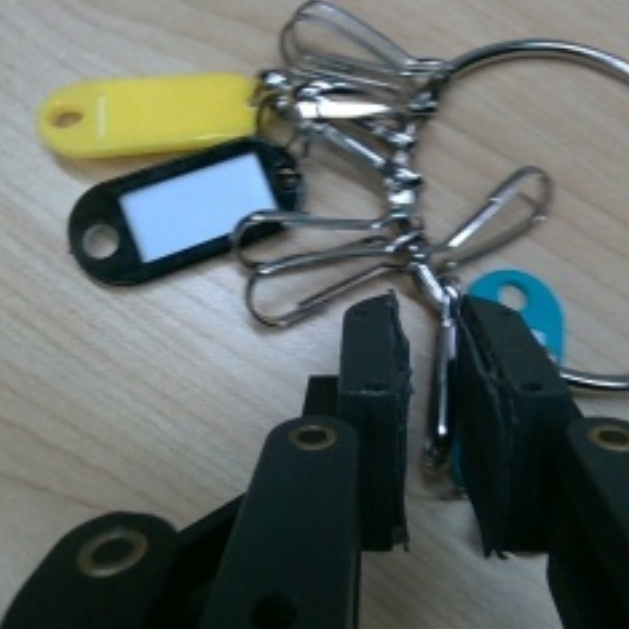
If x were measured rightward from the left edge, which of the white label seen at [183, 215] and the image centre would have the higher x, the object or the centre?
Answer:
The centre.
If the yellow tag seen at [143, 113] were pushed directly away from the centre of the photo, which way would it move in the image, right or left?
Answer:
Left.
